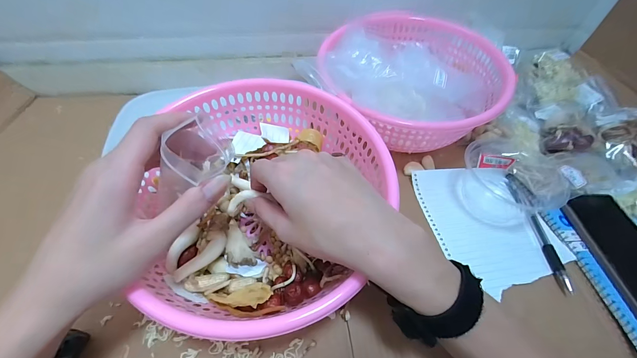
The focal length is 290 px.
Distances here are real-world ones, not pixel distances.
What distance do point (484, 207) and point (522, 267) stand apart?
0.079 metres

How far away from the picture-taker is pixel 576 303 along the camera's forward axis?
30.0 centimetres

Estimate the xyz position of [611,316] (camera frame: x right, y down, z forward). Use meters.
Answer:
(0.293, 0.138, 0.289)

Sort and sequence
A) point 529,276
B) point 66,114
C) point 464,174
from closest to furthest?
point 529,276 → point 464,174 → point 66,114

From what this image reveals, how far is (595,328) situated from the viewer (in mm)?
289

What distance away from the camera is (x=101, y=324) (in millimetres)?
269

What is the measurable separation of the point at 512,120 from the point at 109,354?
57.2cm

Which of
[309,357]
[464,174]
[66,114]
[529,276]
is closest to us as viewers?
[309,357]

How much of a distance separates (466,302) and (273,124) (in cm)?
27.4

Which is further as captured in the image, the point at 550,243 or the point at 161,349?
the point at 550,243

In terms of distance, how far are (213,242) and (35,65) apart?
41.2cm

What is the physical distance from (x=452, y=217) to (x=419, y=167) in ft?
0.253

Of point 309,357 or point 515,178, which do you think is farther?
point 515,178

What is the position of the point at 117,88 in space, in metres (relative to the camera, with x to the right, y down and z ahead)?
(-0.326, -0.147, 0.476)

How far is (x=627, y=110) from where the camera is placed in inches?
17.42

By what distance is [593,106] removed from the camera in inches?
18.44

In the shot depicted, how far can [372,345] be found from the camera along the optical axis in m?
0.264

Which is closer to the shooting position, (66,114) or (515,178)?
(515,178)

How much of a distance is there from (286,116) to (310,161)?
146 millimetres

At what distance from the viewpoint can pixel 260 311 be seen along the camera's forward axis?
0.780 ft

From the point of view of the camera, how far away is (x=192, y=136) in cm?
24.6

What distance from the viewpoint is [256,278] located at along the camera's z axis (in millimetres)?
271

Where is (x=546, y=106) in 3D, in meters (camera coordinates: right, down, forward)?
(0.370, -0.119, 0.469)
